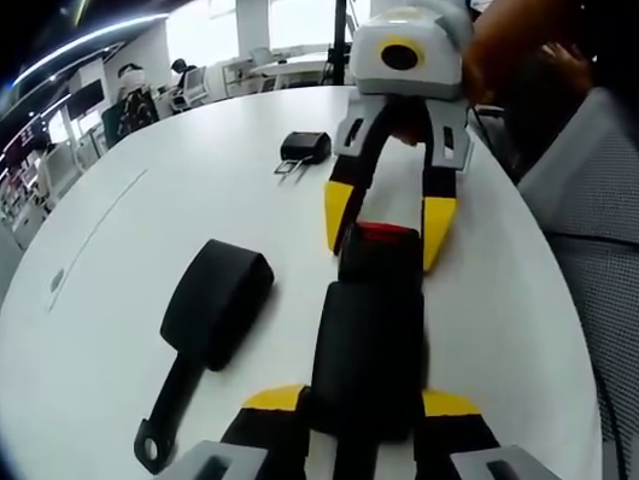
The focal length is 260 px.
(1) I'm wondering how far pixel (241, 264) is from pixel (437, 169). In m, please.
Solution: 0.136
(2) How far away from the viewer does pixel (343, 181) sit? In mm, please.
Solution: 173
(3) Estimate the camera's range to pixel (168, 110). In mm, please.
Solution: 2904
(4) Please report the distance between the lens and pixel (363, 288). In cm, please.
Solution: 11.8
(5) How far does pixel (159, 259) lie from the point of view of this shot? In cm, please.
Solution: 19.4
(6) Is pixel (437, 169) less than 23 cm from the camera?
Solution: Yep
